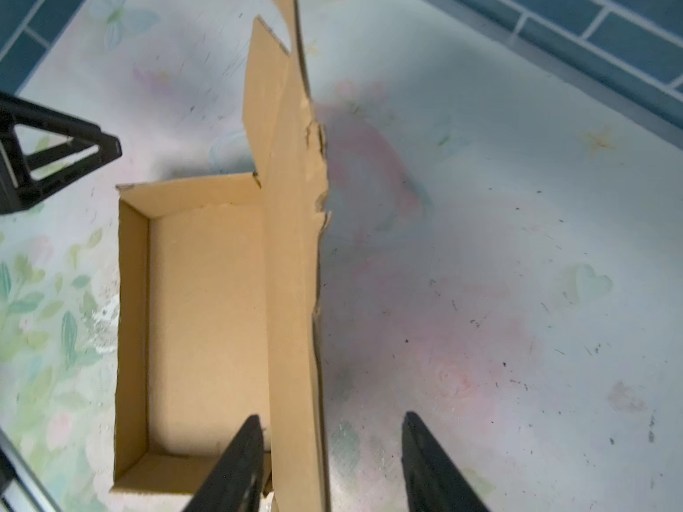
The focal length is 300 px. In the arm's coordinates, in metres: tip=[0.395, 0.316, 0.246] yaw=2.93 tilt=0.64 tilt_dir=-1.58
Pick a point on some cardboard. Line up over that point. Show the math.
Cardboard: pixel (219, 238)
Spot straight below the gripper: (357, 344)
Error right in the image ≈ -0.161 m
Error up in the image ≈ 0.114 m
Image right, in the arm's axes = (cos(yaw), sin(yaw)) = (cos(2.93), sin(2.93)) = (-0.978, 0.210)
Image up, in the arm's axes = (-sin(yaw), cos(yaw)) = (-0.210, -0.978)
Move = error right × image right + error up × image up = -0.161 × (-0.978, 0.210) + 0.114 × (-0.210, -0.978) = (0.134, -0.145) m
Target = tip + move = (0.395, 0.316) + (0.134, -0.145) = (0.529, 0.171) m
Distance to move = √(0.134² + (-0.145)²) = 0.197 m
Lined up to begin with (within 0.02 m)? 0.197 ≥ 0.02, so no
